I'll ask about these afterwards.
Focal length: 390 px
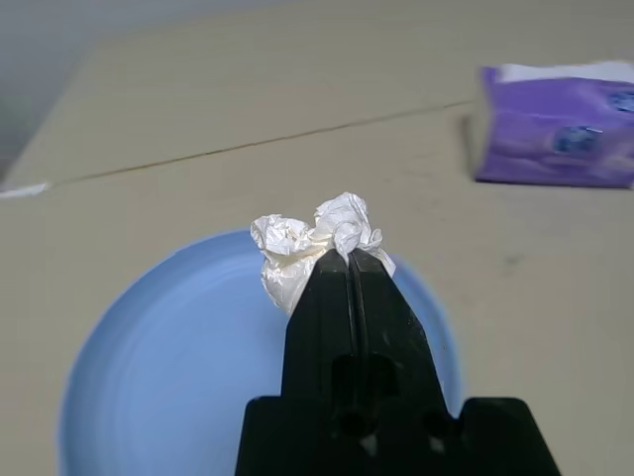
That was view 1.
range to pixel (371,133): 39.8 centimetres.
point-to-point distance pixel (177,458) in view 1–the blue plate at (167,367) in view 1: 4.9 centimetres.
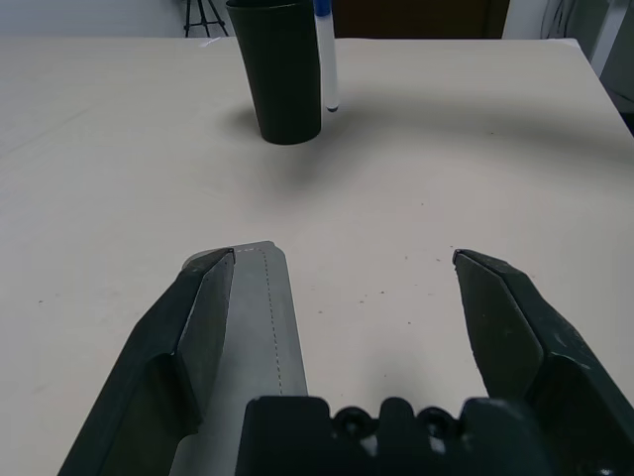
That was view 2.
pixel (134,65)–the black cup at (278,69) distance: 43.0 centimetres.
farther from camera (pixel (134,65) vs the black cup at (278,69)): Pixel (134,65).
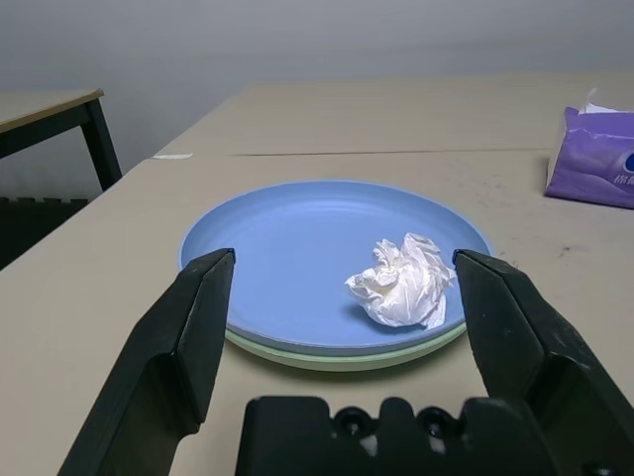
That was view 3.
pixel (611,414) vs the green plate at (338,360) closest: Pixel (611,414).
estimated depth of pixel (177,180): 43.3 centimetres.
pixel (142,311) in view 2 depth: 22.0 centimetres.
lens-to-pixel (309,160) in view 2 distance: 33.9 centimetres.
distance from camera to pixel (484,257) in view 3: 11.0 centimetres.
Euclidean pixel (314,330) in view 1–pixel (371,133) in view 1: 33.8 centimetres.
